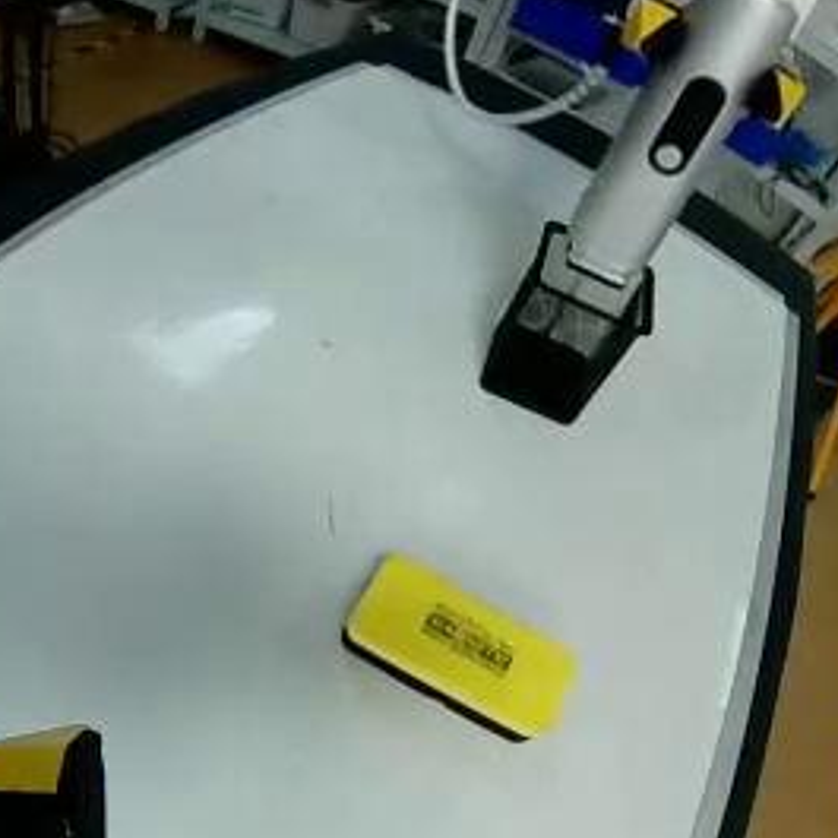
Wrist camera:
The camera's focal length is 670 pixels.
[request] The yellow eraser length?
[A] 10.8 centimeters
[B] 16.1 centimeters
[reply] A
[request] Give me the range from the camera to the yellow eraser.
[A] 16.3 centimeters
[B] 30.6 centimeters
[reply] B
